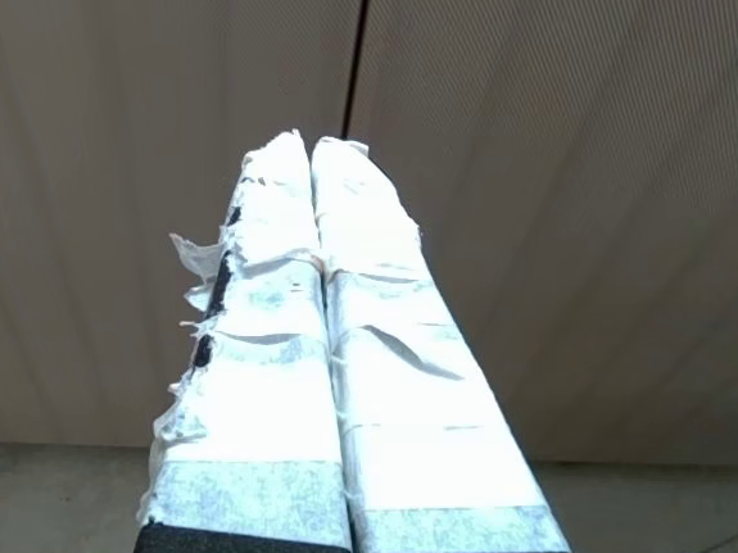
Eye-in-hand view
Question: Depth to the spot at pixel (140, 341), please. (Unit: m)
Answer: Around 0.54m.

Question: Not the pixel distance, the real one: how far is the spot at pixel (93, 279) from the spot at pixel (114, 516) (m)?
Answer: Around 0.33m.

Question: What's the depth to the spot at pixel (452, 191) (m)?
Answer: Around 0.41m.

